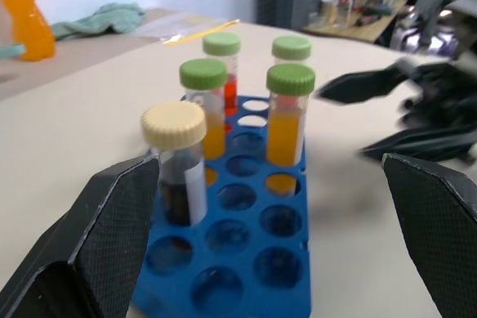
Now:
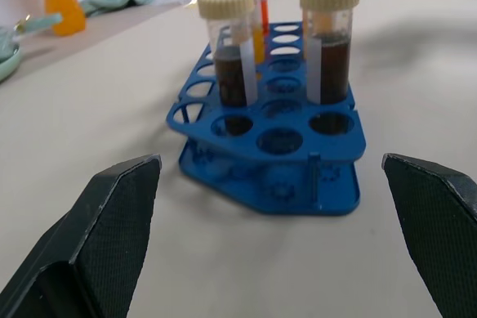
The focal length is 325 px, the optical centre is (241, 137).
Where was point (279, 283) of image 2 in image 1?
out of view
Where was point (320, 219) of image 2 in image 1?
out of view
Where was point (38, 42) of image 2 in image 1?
[0, 65]
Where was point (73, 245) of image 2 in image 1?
on the gripper
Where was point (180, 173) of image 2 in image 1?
hidden
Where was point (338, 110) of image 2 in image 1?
[288, 248]
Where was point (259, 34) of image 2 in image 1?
[219, 127]
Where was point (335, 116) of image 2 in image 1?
[284, 253]
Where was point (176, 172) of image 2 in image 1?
hidden
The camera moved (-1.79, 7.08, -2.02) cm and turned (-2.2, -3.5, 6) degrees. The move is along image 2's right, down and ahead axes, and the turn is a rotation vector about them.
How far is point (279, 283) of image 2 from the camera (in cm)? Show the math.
Match in image 1: out of view, so can't triangulate
Depth by eye: about 16.0 cm
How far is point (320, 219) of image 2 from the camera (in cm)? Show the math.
Match in image 1: out of view, so can't triangulate
Depth by eye: about 19.0 cm
